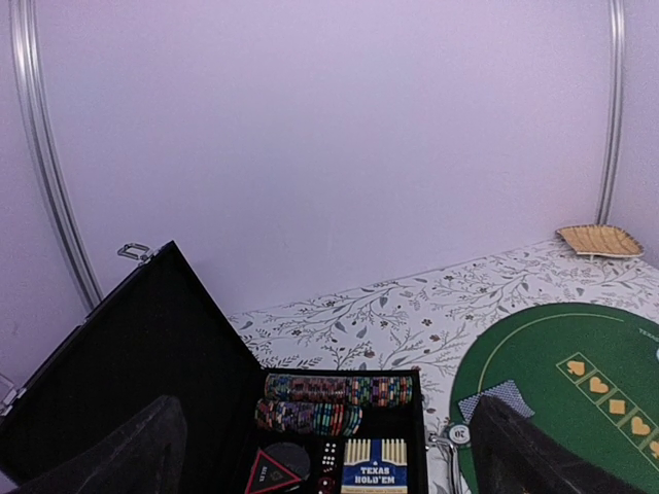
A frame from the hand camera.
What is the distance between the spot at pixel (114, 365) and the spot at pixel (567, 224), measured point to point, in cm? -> In the real scene, the spot at pixel (114, 365) and the spot at pixel (567, 224) are separated by 95.1 centimeters, point to point.
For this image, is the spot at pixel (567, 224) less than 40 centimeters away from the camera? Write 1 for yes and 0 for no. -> 0
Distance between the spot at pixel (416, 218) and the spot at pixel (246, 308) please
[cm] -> Measured point to point, the spot at pixel (416, 218) and the spot at pixel (246, 308) are 34.9 centimeters apart.
